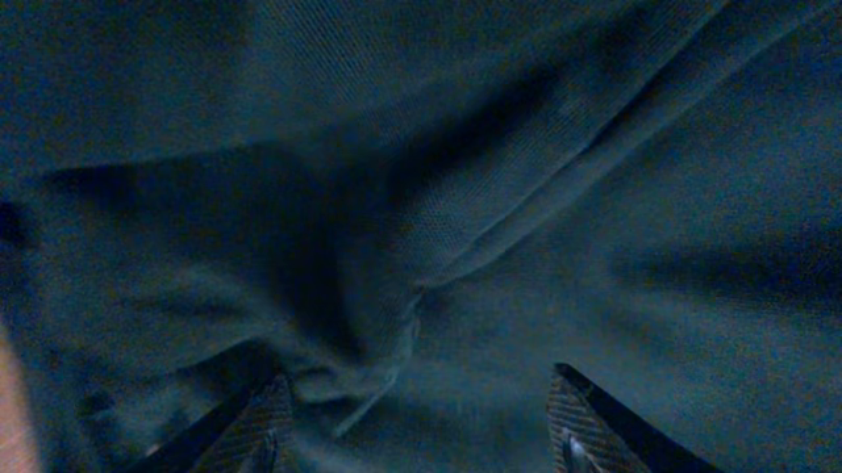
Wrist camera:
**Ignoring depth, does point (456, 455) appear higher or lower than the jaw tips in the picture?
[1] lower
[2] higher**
1

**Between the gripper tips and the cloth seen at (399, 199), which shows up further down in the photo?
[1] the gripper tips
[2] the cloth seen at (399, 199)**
1

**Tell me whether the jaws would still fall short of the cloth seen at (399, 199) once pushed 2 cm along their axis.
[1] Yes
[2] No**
1

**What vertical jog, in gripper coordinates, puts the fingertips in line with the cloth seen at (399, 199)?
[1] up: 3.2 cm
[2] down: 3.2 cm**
1

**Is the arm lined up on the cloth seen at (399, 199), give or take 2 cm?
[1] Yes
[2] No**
2

